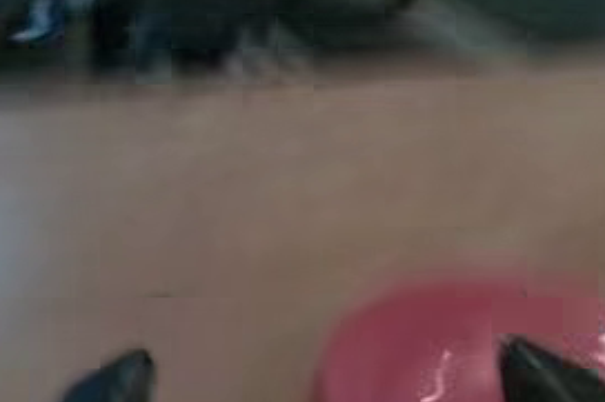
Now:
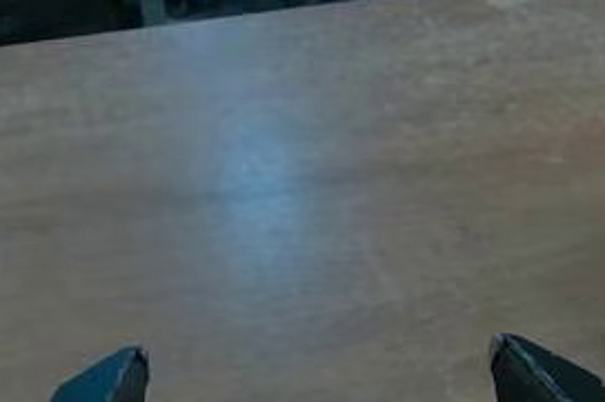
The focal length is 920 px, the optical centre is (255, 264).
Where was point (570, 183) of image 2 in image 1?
[257, 315]
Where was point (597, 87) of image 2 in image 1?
[283, 210]
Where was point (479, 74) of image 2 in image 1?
[172, 192]
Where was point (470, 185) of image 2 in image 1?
[160, 318]
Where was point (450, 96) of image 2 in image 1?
[143, 216]
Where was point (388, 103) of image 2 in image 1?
[79, 222]
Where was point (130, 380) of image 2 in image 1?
on the gripper
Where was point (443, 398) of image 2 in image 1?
out of view
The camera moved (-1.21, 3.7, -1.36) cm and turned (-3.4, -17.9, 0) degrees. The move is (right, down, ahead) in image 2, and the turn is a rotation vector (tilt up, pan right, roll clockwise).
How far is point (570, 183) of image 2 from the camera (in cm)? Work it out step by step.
In image 1: (257, 315)
Lens distortion: small
Without the rotation = (257, 315) rotated by (3.4, 17.9, 0) degrees = (554, 261)
Disparity in y = 261 − 183 = 78 px
Pixels from centre = 261 − 264 = -3 px
Depth = (focal length × move down − pixels from centre × move ahead) / disparity = (920 × 3.7 − (-3) × (-1.36)) / 78 = (3404 − 4.08) / 78 = 3399.92 / 78 = 43.6 cm
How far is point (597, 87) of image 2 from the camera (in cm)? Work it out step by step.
In image 1: (283, 210)
Lens distortion: small
Without the rotation = (283, 210) rotated by (3.4, 17.9, 0) degrees = (584, 149)
Disparity in y = 149 − 87 = 62 px
Pixels from centre = 149 − 264 = -115 px
Depth = (focal length × move down − pixels from centre × move ahead) / disparity = (920 × 3.7 − (-115) × (-1.36)) / 62 = (3404 − 156.4) / 62 = 3247.6 / 62 = 52.4 cm
